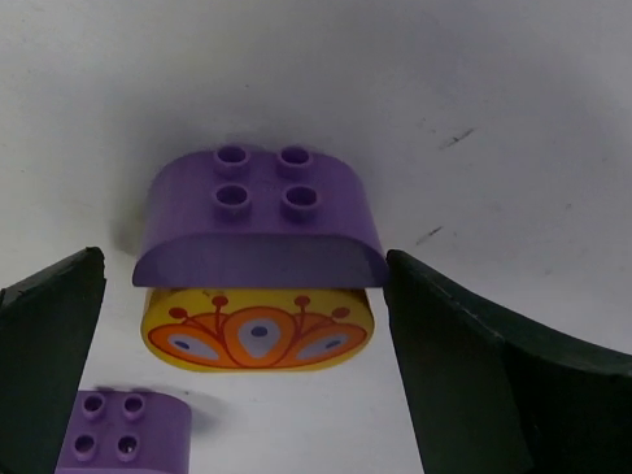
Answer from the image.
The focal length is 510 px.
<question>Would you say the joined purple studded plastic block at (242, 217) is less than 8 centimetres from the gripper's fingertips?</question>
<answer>yes</answer>
